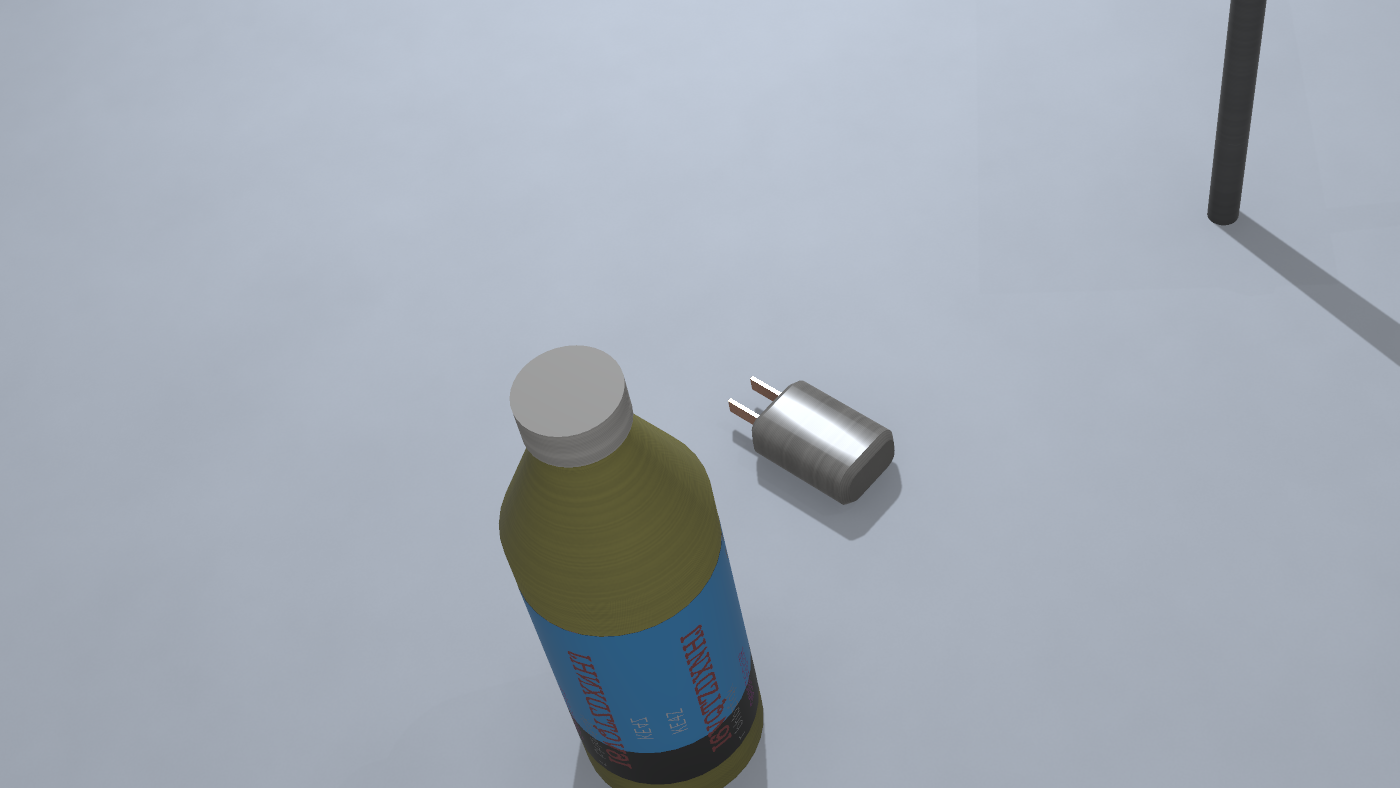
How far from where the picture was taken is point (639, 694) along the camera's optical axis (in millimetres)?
518

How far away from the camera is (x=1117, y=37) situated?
769mm

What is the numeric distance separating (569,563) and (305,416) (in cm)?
25.7

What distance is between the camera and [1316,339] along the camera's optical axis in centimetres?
65.4

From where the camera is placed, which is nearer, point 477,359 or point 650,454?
point 650,454

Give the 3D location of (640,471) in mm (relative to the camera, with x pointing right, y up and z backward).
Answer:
(-16, -20, -471)

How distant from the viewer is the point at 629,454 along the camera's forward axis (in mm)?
468

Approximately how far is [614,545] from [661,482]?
0.021 meters

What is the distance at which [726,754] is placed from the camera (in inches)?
22.18

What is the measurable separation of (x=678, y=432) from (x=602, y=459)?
0.682 ft

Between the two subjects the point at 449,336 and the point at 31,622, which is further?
the point at 449,336

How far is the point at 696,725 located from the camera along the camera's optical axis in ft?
1.773

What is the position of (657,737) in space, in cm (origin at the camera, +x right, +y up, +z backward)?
(-1.3, -10.4, -53.9)

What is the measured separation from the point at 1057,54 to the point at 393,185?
11.51 inches

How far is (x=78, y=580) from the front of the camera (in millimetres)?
666

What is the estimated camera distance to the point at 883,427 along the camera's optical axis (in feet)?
2.083
